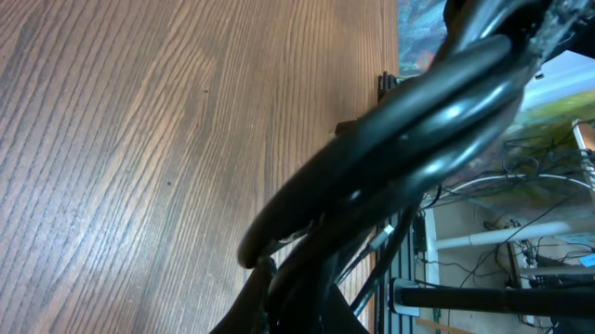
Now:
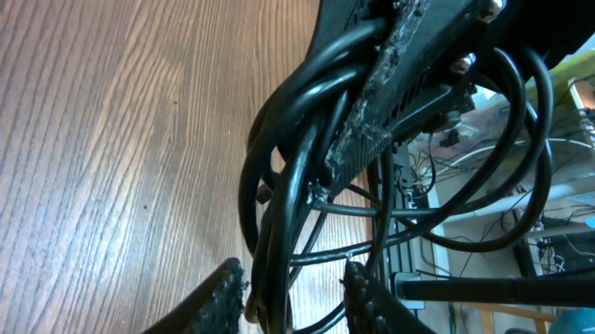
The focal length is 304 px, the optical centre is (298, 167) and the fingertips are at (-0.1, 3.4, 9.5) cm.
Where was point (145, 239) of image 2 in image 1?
[166, 213]
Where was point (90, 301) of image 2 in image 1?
[110, 262]
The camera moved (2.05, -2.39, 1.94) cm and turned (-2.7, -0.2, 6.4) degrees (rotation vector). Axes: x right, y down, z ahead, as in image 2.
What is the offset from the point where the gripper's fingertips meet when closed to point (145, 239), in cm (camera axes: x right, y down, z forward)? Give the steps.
Match in image 1: (166, 213)
Lens distortion: small
With the camera's turn undone = (166, 213) rotated by (2.7, 0.2, -6.4) degrees = (173, 213)
Shift in x = 173 − 145 = 28 px
Pixels from centre = 173 − 298 = -125 px
Depth = (focal length × move right − pixels from centre × move ahead) / shift = (304 × 2.05 − (-125) × 1.94) / 28 = (623.2 − (-242.5)) / 28 = 865.7 / 28 = 30.9 cm
Right of the camera ≈ -15.7 cm
Down from the camera ≈ 7.5 cm
From the fingertips = (right, down, depth) − fingertips = (-15.7, 7.5, 30.9) − (-0.1, 3.4, 9.5) = (-15.6, 4.1, 21.4) cm
Between the fingers? no
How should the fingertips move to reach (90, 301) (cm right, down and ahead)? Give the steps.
Match in image 1: (110, 262)
Lens distortion: small
With the camera's turn undone = (110, 262) rotated by (2.7, 0.2, -6.4) degrees = (125, 266)
Shift in x = 125 − 90 = 35 px
Pixels from centre = 125 − 298 = -173 px
Depth = (focal length × move right − pixels from centre × move ahead) / shift = (304 × 2.05 − (-173) × 1.94) / 35 = (623.2 − (-335.62)) / 35 = 958.82 / 35 = 27.4 cm
Right of the camera ≈ -19.0 cm
Down from the camera ≈ 12.3 cm
From the fingertips = (right, down, depth) − fingertips = (-19.0, 12.3, 27.4) − (-0.1, 3.4, 9.5) = (-18.9, 8.9, 17.9) cm
Between the fingers? no
